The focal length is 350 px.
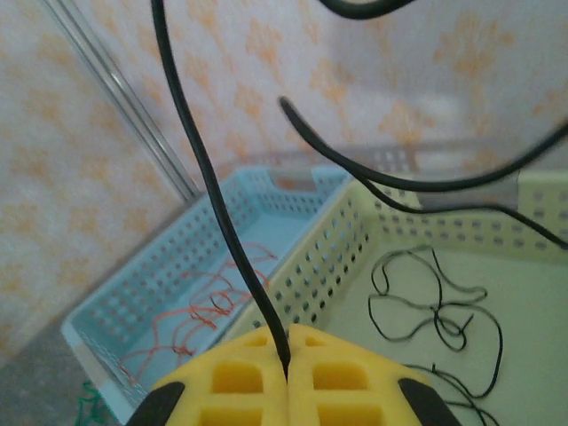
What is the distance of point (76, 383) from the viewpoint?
0.411 metres

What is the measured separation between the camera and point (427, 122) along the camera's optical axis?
346mm

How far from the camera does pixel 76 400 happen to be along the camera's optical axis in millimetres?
388

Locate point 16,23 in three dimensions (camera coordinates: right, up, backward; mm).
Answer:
(-417, 287, -530)

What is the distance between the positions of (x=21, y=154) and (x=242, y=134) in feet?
1.161

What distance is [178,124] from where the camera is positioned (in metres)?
0.623

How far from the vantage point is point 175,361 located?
36.7cm

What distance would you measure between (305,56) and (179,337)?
345 mm

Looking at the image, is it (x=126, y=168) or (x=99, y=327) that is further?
(x=126, y=168)

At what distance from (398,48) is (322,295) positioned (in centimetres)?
23.6

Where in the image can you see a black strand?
[213, 190]

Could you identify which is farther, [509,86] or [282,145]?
[282,145]

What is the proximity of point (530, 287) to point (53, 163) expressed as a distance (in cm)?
67.2

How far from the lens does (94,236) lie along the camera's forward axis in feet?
2.065

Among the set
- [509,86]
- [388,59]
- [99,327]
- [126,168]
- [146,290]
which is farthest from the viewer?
[126,168]

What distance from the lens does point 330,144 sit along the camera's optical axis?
44.2 cm

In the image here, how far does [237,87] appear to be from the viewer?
1.553 feet

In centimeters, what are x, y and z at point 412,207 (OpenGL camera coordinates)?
(11.5, 0.3, -32.0)
